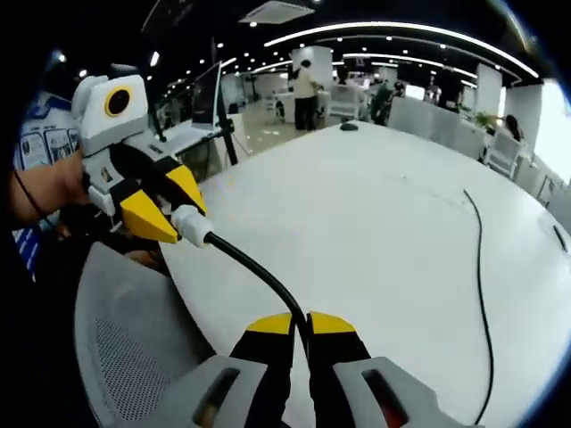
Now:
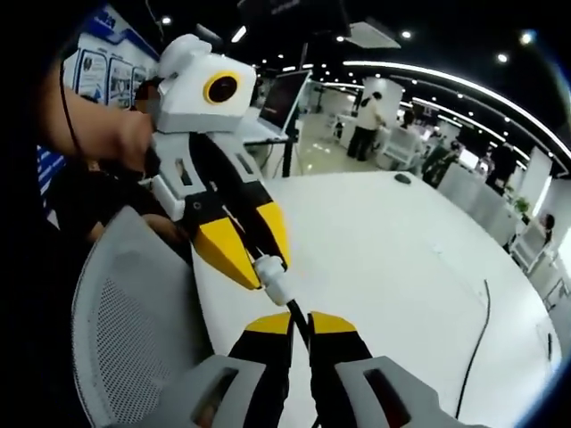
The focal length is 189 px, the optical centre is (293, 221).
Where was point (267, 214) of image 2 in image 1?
[176, 176]
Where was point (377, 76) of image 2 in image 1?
[302, 46]
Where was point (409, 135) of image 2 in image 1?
[349, 88]
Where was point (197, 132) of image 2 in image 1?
[114, 143]
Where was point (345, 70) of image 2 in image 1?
[269, 52]
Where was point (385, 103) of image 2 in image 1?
[317, 68]
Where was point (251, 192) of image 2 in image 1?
[161, 166]
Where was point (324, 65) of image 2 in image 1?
[246, 54]
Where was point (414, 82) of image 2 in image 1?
[339, 40]
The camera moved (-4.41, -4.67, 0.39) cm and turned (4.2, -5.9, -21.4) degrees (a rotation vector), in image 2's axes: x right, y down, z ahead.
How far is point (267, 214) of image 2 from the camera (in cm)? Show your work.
Match in image 1: (176, 176)
Lens distortion: too large to triangulate
Estimated depth ≈ 13.1 cm
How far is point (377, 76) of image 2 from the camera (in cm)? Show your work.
Match in image 1: (302, 46)
Lens distortion: too large to triangulate
Estimated depth ≈ 394.5 cm
